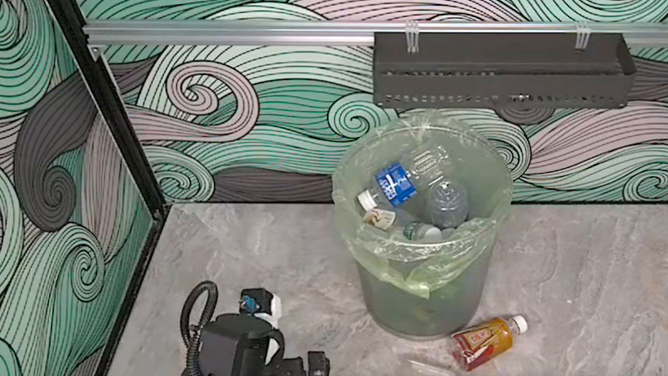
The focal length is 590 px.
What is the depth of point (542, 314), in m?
1.066
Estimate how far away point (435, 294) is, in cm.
89.1
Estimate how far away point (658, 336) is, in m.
1.033
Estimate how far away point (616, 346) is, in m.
1.021
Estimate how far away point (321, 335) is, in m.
1.037
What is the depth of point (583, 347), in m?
1.017
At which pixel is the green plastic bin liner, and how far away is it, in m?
(480, 159), 0.944 m
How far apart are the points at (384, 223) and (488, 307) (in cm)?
27.0
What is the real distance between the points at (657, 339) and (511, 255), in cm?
30.1
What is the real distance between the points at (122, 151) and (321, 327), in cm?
52.0
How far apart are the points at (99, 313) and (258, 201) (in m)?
0.377
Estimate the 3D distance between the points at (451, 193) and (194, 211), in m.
0.584
